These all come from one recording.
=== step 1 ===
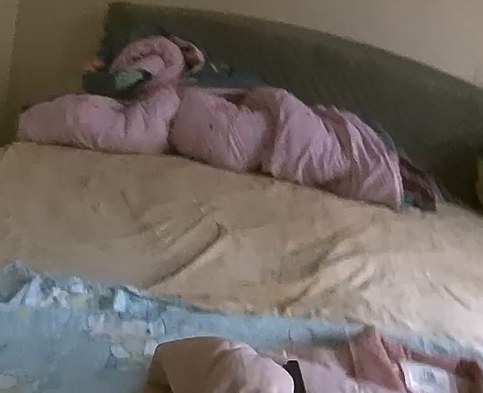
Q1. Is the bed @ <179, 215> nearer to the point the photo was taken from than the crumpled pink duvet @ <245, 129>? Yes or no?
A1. yes

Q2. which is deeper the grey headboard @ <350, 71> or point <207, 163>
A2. grey headboard @ <350, 71>

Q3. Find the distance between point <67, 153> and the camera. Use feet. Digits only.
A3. 4.0

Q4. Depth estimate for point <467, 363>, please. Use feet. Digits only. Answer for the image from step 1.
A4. 1.6

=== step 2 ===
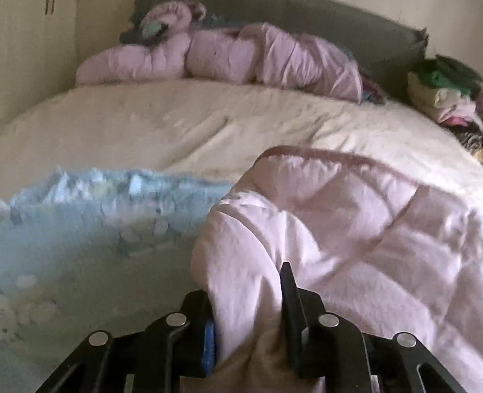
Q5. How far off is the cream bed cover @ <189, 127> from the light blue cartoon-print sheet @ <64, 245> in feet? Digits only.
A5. 1.3

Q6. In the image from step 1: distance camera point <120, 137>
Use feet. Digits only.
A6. 4.3

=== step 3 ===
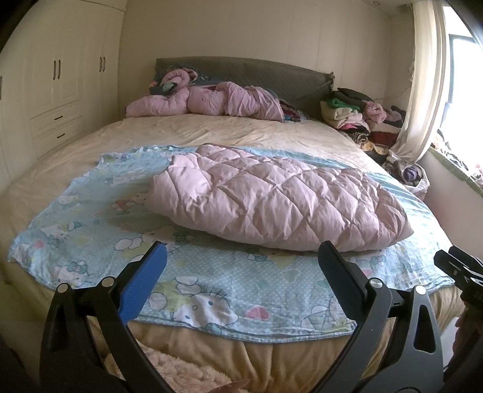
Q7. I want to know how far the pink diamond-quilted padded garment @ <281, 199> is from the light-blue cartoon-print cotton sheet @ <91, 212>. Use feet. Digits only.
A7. 1.4

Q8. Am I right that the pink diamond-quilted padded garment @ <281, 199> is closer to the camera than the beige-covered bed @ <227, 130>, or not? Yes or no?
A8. yes

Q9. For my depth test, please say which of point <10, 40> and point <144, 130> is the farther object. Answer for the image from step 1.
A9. point <10, 40>

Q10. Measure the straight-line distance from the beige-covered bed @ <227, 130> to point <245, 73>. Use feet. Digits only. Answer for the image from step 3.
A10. 4.1

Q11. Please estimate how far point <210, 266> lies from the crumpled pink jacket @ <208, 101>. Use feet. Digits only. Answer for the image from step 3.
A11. 4.6

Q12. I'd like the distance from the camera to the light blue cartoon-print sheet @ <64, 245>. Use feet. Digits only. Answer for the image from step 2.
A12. 0.8

